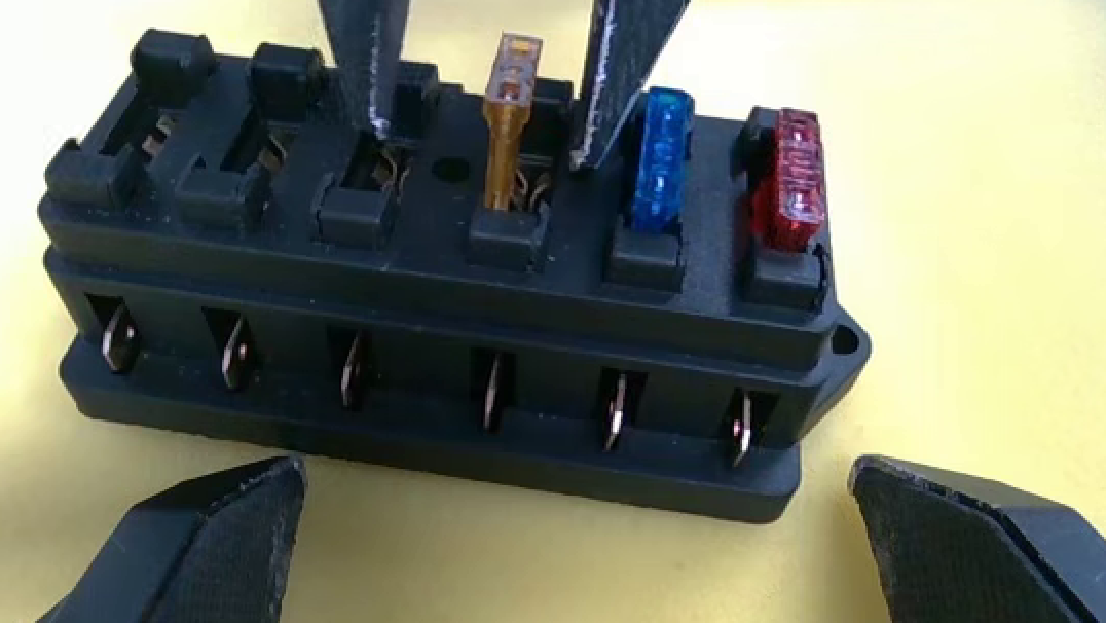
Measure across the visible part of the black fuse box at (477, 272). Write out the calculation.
Real span ≈ 10.4 cm
Edges: (42, 205), (865, 332)
Apparent span = √((865 − 42)² + (332 − 205)²) = 833 px
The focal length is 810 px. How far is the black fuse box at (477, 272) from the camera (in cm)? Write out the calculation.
Depth = focal length × real span / apparent span = 810 × 10.4 / 833 = 10.1 cm
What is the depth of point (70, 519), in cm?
10.2
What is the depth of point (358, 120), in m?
0.093
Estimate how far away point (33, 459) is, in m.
0.107
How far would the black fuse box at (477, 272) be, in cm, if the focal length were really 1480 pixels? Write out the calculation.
Depth = focal length × real span / apparent span = 1480 × 10.4 / 833 = 18.5 cm
